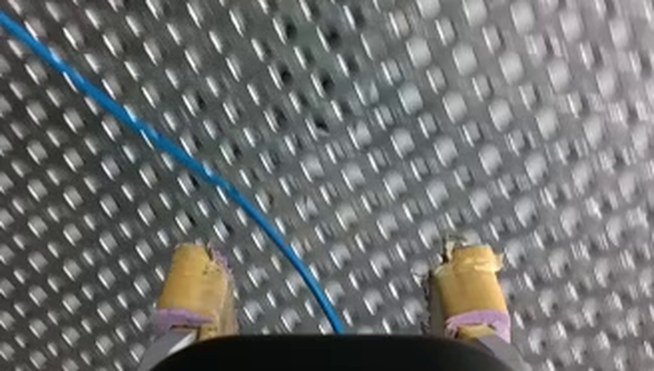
depth from camera for the surface at [26, 196]
A) 31.5 cm
B) 18.9 cm
A
Work out how far the surface at [28, 308] is from the camera's viewpoint.
A) 33.4 cm
B) 16.4 cm
C) 138.4 cm
D) 68.0 cm
A
Estimate the real-world distance between the surface at [28, 308] and the surface at [276, 214].
A) 8.6 cm
B) 15.5 cm
B
How far into the scene is the surface at [525, 216], counting from the camera?
A) 27.4 cm
B) 43.8 cm
C) 17.2 cm
D) 10.7 cm
A
From this vantage point, how far off is the surface at [6, 188]?
A) 14.8 cm
B) 31.5 cm
B
Range to the surface at [276, 214]?
A) 15.1 cm
B) 29.4 cm
B
